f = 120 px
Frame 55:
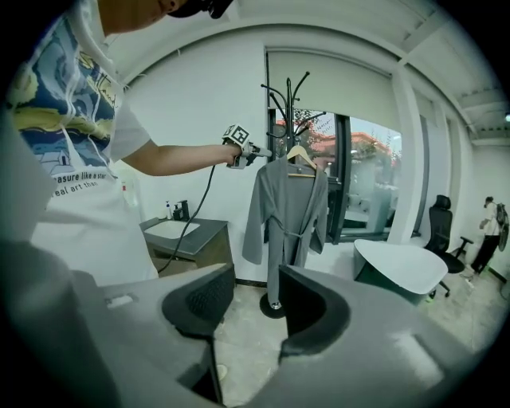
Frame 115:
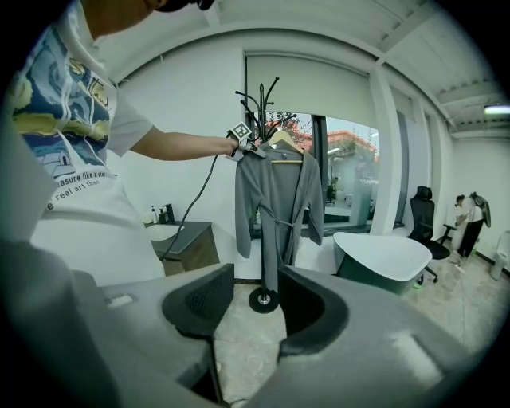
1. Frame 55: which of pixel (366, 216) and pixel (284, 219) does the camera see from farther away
pixel (366, 216)
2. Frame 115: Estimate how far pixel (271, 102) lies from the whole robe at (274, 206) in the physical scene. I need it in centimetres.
73 centimetres
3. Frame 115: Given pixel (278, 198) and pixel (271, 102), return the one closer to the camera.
pixel (278, 198)
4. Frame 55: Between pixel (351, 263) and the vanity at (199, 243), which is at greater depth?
pixel (351, 263)
